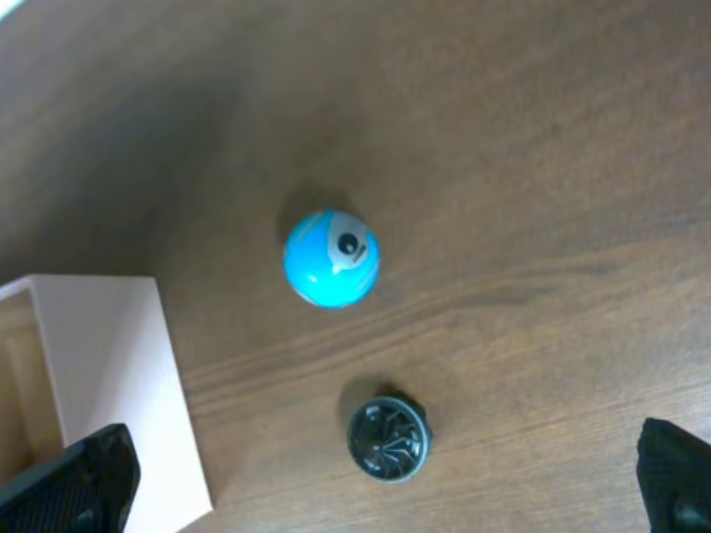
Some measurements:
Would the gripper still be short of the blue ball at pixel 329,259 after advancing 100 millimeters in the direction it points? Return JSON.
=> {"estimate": true}
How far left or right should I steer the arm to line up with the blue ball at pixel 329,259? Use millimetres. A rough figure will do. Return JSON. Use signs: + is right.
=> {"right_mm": -27}
